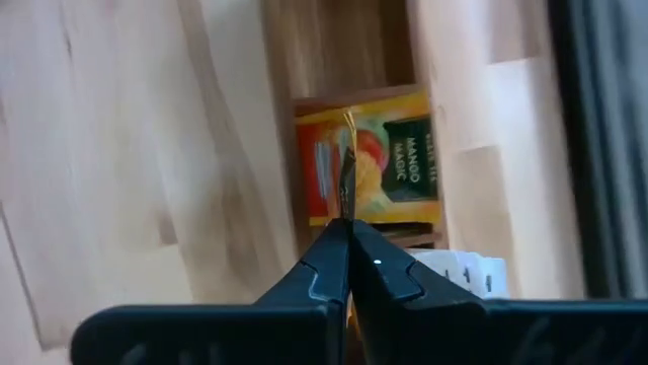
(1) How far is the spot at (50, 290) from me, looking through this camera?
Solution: Approx. 18.8 cm.
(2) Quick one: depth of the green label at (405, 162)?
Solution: Approx. 17.2 cm.
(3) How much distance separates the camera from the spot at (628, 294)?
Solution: Approx. 23.0 cm.
